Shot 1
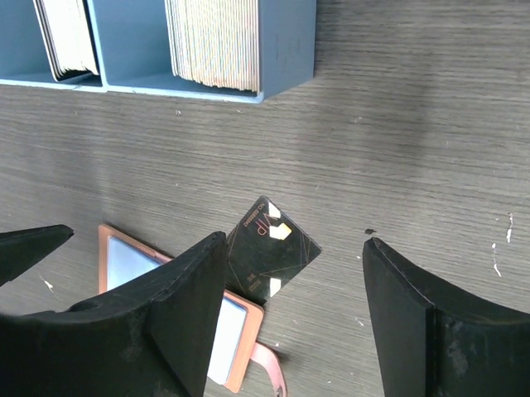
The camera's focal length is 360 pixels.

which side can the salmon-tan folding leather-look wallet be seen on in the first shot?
Left.
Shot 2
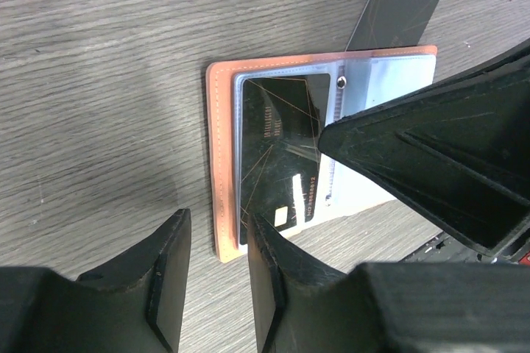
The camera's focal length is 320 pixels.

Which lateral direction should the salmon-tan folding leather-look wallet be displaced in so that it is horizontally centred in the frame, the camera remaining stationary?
Left.
